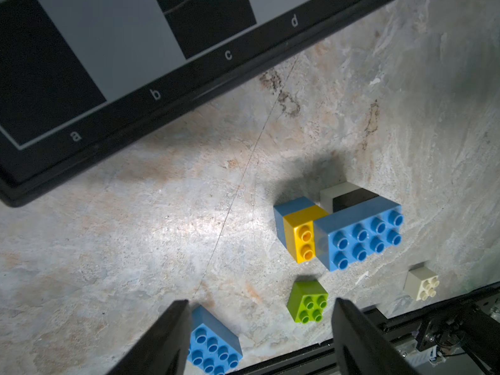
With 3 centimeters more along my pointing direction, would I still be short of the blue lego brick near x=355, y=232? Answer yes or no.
Yes

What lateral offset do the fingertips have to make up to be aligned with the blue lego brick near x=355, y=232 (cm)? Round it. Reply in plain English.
In the left-right direction, the blue lego brick near x=355, y=232 is displaced from the claw by 7 centimeters to the right.

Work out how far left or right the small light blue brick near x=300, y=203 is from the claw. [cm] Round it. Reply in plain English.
The left/right displacement of the small light blue brick near x=300, y=203 relative to the tool tip is 3 centimeters to the right.

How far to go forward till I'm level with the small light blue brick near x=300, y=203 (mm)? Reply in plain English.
The forward offset of the small light blue brick near x=300, y=203 from the gripper's fingertips along the gripper's pointing direction is 95 millimeters.

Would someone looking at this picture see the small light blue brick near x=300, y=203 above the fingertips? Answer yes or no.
Yes.

